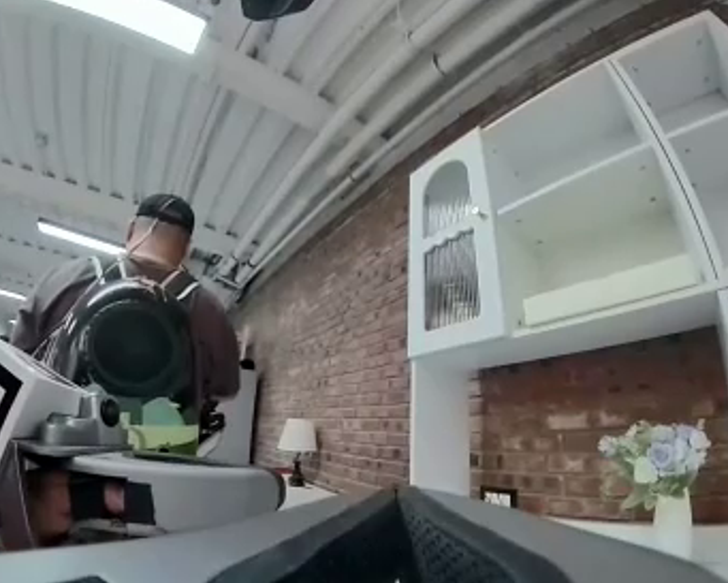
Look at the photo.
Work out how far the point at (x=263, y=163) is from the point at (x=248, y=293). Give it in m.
1.792 m.

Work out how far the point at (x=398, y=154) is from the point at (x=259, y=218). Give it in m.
1.167 m.

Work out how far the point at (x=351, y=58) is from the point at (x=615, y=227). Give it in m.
1.699 m.

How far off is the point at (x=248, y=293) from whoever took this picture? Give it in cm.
382.4 cm.

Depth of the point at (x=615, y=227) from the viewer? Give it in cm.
71.5 cm.

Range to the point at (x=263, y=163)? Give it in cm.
247.4 cm.

